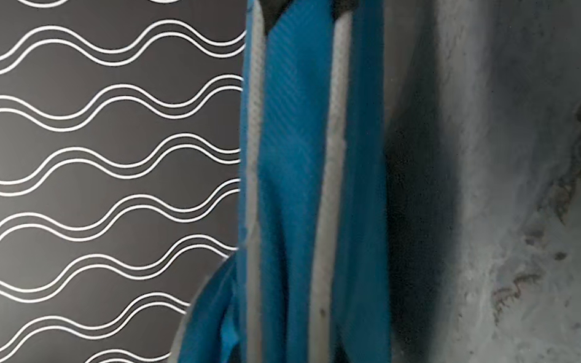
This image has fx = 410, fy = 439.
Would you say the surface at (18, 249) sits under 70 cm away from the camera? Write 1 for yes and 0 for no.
1
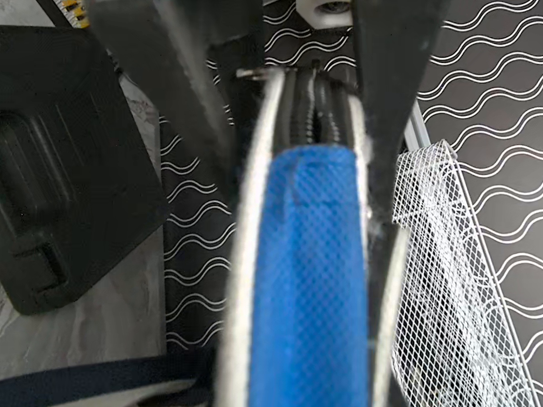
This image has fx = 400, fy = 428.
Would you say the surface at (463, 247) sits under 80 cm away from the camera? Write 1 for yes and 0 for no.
1
